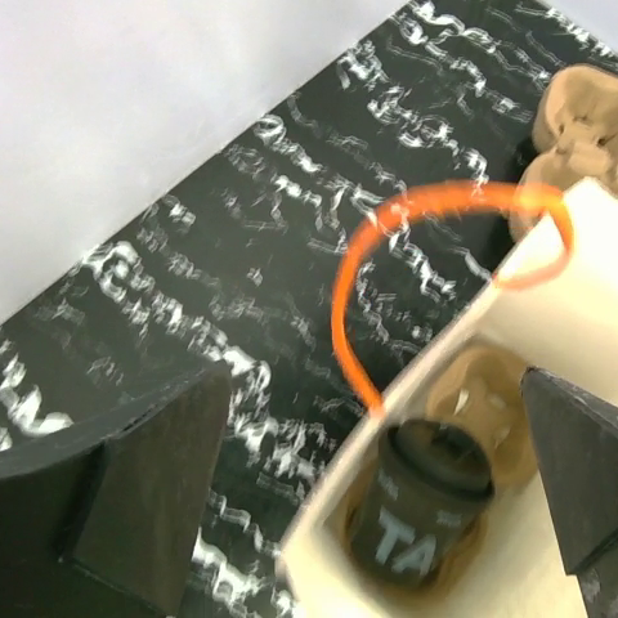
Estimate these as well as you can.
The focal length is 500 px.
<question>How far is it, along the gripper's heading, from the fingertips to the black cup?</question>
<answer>0.041 meters from the fingertips.</answer>
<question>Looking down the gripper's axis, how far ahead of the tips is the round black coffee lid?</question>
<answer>About 0.070 meters, forward only.</answer>
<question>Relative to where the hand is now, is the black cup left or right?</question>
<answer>right</answer>
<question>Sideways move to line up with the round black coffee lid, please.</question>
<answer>About 0.037 meters right.</answer>
